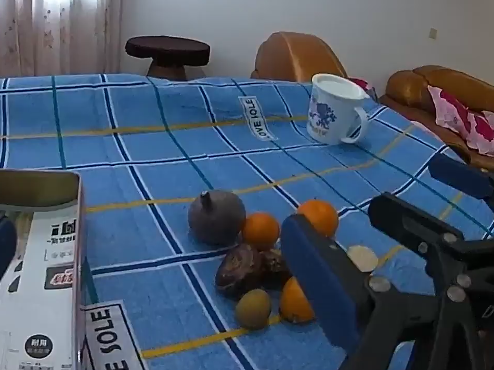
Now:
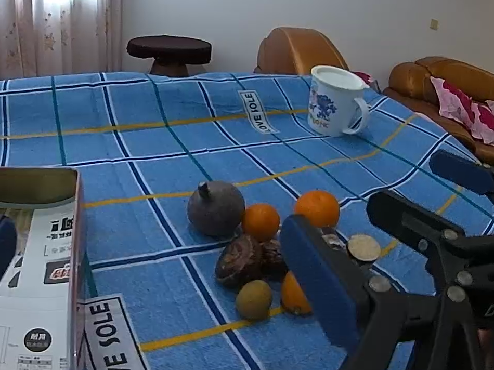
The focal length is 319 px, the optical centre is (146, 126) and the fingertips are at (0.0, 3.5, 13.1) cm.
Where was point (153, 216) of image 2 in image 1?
[154, 222]
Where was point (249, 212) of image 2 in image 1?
[249, 221]
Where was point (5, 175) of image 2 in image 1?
[6, 177]
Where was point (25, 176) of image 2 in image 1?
[25, 178]
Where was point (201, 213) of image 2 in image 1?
[202, 221]
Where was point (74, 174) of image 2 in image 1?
[75, 178]
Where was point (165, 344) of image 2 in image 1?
[165, 351]
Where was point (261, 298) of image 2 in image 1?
[261, 307]
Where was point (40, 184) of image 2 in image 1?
[41, 187]
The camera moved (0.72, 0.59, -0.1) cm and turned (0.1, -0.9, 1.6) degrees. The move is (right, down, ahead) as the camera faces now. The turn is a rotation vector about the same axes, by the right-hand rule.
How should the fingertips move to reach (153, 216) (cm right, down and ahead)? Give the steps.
Match in image 1: (154, 222)
Lens distortion: small
Without the rotation = (154, 222) rotated by (-0.1, 0.9, -1.6) degrees = (162, 222)
Disparity in x = 162 - 153 = 9 px, too small to triangulate
Depth by eye ≈ 28.9 cm
Right of the camera ≈ 0.6 cm
Down from the camera ≈ 8.4 cm
Offset = (right, down, depth) - fingertips = (0.6, 8.4, 28.9) - (0.0, 3.5, 13.1) = (0.6, 4.9, 15.8) cm
Is that point where the fingertips would close? no
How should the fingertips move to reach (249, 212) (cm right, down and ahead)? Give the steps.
Match in image 1: (249, 221)
Lens distortion: small
Without the rotation = (249, 221) rotated by (-0.1, 0.9, -1.6) degrees = (257, 219)
Disparity in x = 257 - 249 = 8 px, too small to triangulate
Depth by eye ≈ 26.0 cm
Right of the camera ≈ 9.0 cm
Down from the camera ≈ 7.5 cm
Offset = (right, down, depth) - fingertips = (9.0, 7.5, 26.0) - (0.0, 3.5, 13.1) = (9.0, 4.0, 12.9) cm
Is that point where the fingertips would close? no
